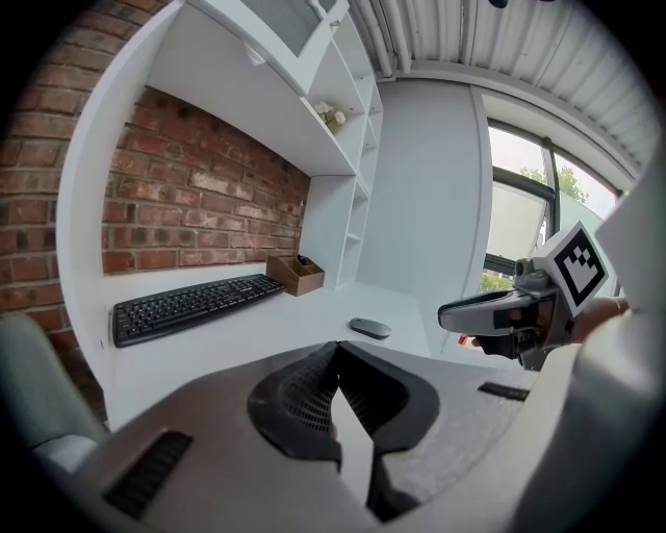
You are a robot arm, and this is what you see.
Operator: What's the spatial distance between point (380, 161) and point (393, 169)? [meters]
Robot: Around 0.12 meters.
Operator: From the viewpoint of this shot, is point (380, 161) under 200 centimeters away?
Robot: Yes.
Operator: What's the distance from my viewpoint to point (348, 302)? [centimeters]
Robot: Around 58 centimeters.
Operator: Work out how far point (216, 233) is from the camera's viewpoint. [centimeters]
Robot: Around 45 centimeters.
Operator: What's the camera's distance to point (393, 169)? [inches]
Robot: Around 41 inches.
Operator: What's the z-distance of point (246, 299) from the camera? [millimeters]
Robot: Around 359 millimeters.
